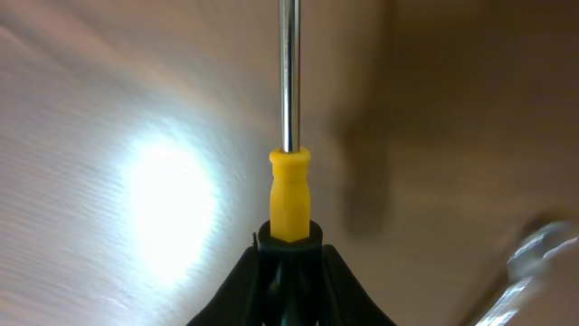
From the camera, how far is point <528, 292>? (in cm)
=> 18.2 centimetres
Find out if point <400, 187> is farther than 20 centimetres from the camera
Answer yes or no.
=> No
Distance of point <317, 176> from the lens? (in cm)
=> 16.1 centimetres
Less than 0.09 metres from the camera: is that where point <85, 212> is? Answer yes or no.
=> No
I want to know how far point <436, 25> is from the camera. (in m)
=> 0.136 metres
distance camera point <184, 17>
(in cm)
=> 13.8 centimetres
